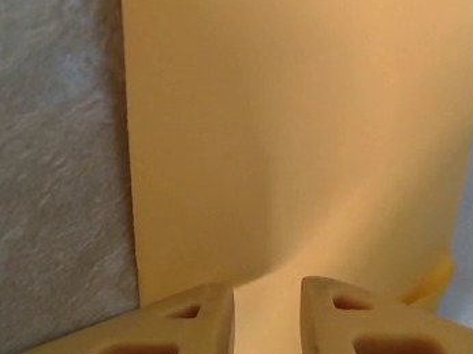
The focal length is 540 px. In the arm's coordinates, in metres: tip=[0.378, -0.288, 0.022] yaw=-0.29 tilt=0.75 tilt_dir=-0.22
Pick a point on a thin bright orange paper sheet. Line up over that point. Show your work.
Thin bright orange paper sheet: pixel (309, 41)
Going straight down, the gripper lands at: (249, 292)
Gap right in the picture ≈ 0.011 m
Gap up in the picture ≈ 0.045 m
Picture right, in the arm's axes = (cos(yaw), sin(yaw)) = (cos(-0.29), sin(-0.29)) = (0.958, -0.286)
Picture up, in the arm's axes = (-sin(yaw), cos(yaw)) = (0.286, 0.958)
Move = gap right · picture right + gap up · picture up = 0.011 · (0.958, -0.286) + 0.045 · (0.286, 0.958) = (0.023, 0.040) m
Goal = tip + move = (0.378, -0.288) + (0.023, 0.040) = (0.401, -0.248) m
Length of the move = √(0.023² + 0.040²) = 0.046 m
Lined up before the move (within 0.02 m)? 0.046 ≥ 0.02, so no
